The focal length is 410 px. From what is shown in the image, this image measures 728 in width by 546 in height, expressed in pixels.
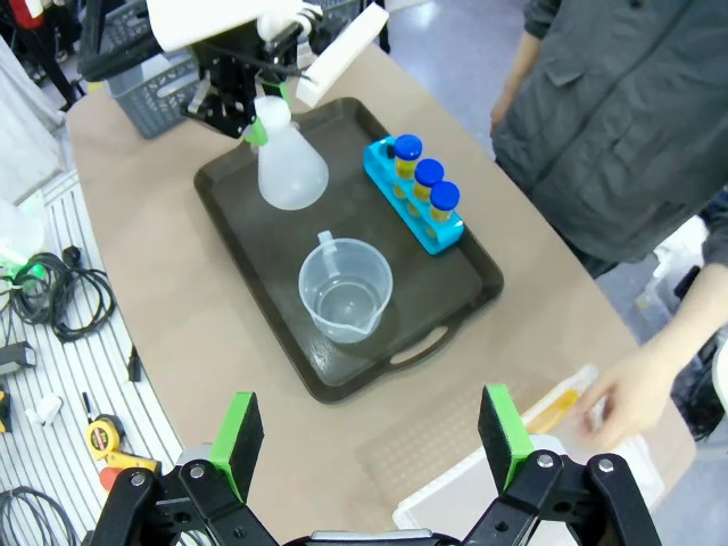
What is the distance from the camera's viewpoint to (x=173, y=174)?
597mm

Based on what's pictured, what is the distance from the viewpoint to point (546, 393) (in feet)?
1.621

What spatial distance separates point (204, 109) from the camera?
0.893 ft

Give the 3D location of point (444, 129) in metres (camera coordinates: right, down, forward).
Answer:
(0.129, -0.247, 0.631)

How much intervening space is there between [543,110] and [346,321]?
427 millimetres

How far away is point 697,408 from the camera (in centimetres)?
123.7

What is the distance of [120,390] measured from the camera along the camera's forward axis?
611 millimetres

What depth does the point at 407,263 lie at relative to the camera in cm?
54.6

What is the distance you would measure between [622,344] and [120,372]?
0.811 m

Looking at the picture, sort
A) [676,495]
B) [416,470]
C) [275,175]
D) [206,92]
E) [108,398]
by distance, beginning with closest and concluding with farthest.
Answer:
[206,92], [275,175], [416,470], [108,398], [676,495]

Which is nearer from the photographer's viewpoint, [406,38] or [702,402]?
[702,402]

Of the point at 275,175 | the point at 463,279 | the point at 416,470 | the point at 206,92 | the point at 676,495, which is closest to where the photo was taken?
the point at 206,92

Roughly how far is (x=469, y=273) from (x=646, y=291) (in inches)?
49.58

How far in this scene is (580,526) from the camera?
3.47 inches

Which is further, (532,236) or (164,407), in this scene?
(532,236)

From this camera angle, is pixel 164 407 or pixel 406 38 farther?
pixel 406 38

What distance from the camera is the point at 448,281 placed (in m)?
0.538

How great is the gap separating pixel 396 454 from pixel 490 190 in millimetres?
398

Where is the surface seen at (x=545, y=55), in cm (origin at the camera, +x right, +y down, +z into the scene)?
(26.8, -33.5, 50.7)

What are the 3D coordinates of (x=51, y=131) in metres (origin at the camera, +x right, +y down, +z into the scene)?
(-1.711, -0.819, 1.683)

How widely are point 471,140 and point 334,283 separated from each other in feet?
1.085

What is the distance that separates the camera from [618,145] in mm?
455

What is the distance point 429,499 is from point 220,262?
1.363ft
